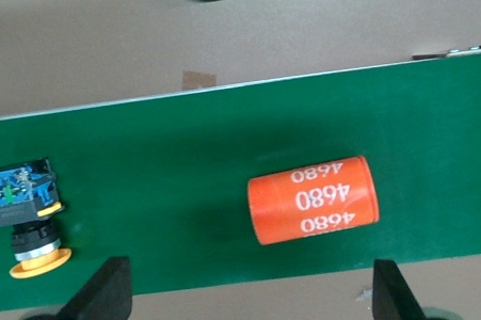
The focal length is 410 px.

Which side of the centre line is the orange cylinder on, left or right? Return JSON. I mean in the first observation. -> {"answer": "right"}
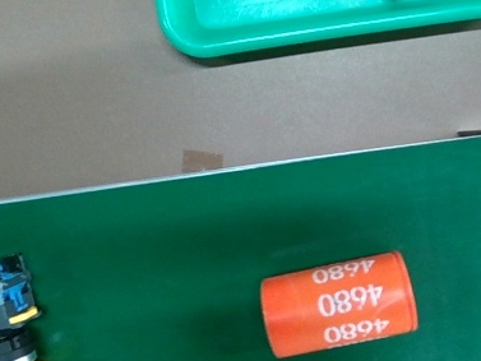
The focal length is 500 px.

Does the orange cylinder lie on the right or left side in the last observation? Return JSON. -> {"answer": "right"}
